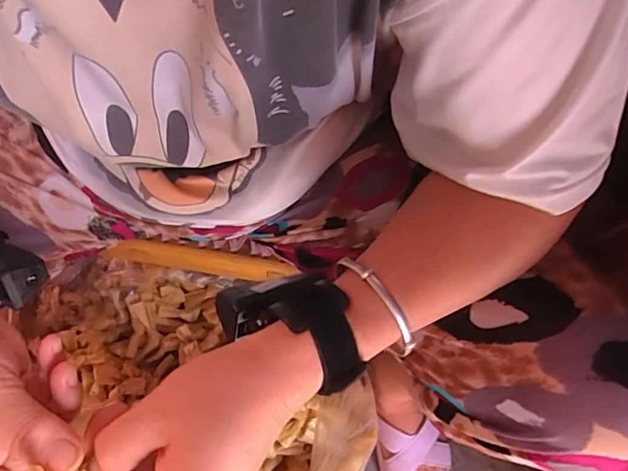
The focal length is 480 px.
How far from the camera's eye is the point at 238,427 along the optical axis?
0.700 feet

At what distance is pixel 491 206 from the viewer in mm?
268

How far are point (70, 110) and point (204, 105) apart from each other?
0.341ft

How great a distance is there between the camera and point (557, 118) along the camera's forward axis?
236 millimetres

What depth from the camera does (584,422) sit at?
0.266 m

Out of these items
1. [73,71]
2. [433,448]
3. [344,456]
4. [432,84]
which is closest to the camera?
[432,84]

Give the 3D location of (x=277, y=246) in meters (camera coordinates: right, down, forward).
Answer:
(-0.036, 0.010, 0.468)

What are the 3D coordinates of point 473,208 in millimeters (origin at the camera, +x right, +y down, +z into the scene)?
(87, -15, 271)

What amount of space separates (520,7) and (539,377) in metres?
0.191

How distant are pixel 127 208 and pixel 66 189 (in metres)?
0.072

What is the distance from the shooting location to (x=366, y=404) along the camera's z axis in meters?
0.531

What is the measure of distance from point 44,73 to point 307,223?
0.231 m

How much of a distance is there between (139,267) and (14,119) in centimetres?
23.7

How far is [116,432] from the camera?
21.6 cm

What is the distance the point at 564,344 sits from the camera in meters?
0.275

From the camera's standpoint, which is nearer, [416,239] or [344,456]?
[416,239]

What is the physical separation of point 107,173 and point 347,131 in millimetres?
199

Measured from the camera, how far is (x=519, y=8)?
0.651 ft

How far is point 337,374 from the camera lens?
239 millimetres

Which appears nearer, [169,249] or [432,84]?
[432,84]

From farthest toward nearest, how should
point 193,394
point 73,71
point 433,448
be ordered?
1. point 433,448
2. point 73,71
3. point 193,394

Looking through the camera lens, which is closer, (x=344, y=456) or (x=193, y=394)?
(x=193, y=394)

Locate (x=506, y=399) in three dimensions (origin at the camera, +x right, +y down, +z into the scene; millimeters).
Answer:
(113, 96, 292)
